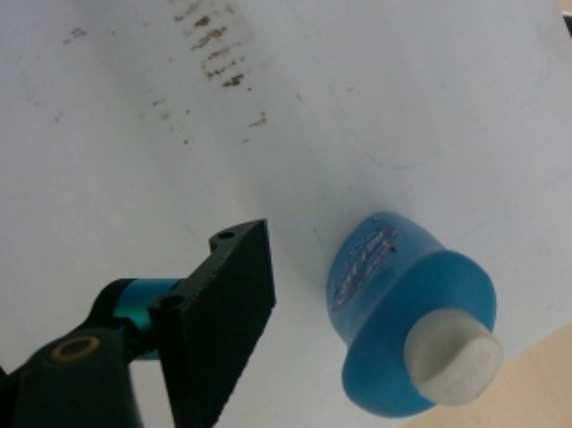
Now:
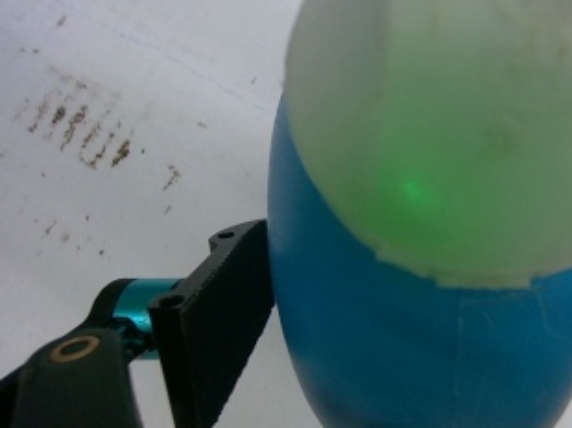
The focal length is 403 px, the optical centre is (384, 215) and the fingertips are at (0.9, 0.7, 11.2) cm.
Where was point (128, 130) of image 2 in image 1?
[247, 67]
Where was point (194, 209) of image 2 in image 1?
[263, 152]
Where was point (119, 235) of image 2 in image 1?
[203, 138]
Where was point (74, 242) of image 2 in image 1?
[170, 123]
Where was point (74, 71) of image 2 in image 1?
out of view
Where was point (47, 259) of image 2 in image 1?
[144, 123]
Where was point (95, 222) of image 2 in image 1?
[191, 118]
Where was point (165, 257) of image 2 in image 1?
[227, 171]
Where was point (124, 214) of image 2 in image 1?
[214, 126]
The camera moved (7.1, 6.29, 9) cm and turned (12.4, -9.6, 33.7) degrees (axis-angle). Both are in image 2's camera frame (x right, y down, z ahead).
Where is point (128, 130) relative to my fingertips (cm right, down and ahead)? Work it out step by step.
Same point in image 1: (247, 67)
Lens distortion: small
Without the rotation = (247, 67) rotated by (-12.4, 9.6, -33.7) degrees = (289, 233)
Disparity in x = 289 - 128 = 161 px
Pixels from centre = 289 - 384 = -95 px
Depth = (focal length × move right - pixels from centre × move ahead) / disparity = (403 × 7.1 - (-95) × 9) / 161 = (2861.3 - (-855)) / 161 = 3716.3 / 161 = 23.1 cm
Right of the camera ≈ -14.9 cm
Down from the camera ≈ -5.0 cm
Offset = (right, down, depth) - fingertips = (-14.9, -5.0, 23.1) - (0.9, 0.7, 11.2) = (-15.8, -5.7, 11.9) cm
If I closed now, would that point be between the fingertips? no
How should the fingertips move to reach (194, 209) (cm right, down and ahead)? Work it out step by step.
Same point in image 1: (263, 152)
Lens distortion: small
Without the rotation = (263, 152) rotated by (-12.4, 9.6, -33.7) degrees = (340, 292)
Disparity in x = 340 - 194 = 146 px
Pixels from centre = 340 - 384 = -44 px
Depth = (focal length × move right - pixels from centre × move ahead) / disparity = (403 × 7.1 - (-44) × 9) / 146 = (2861.3 - (-396)) / 146 = 3257.3 / 146 = 22.3 cm
Right of the camera = (x - centre x) × depth / focal length = (194 - 384) × 22.3 / 403 = -10.5 cm
Down from the camera = (y - centre y) × depth / focal length = (209 - 215) × 22.3 / 403 = -0.3 cm
Offset = (right, down, depth) - fingertips = (-10.5, -0.3, 22.3) - (0.9, 0.7, 11.2) = (-11.4, -1.0, 11.1) cm
If I closed now, would that point be between the fingertips? no
